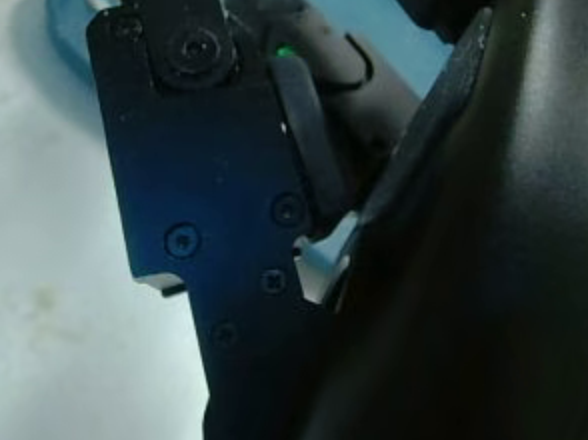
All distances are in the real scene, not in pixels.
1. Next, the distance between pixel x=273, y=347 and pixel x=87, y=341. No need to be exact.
Approx. 10 cm
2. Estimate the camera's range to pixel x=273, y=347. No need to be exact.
Approx. 8 cm
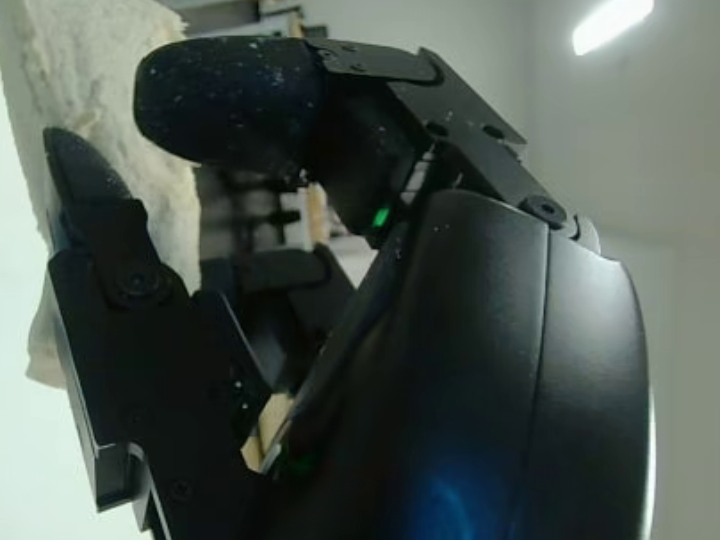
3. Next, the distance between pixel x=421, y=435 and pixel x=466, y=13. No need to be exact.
Approx. 491 cm
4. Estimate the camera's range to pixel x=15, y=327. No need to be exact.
Approx. 42 cm
